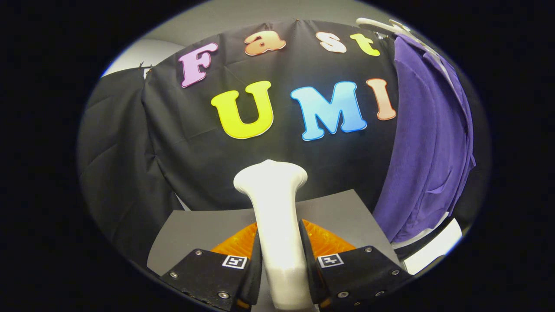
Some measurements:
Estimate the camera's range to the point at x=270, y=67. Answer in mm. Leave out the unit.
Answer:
597
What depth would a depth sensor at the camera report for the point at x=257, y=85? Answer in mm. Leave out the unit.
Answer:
630
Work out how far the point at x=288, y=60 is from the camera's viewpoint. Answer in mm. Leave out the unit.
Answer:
581
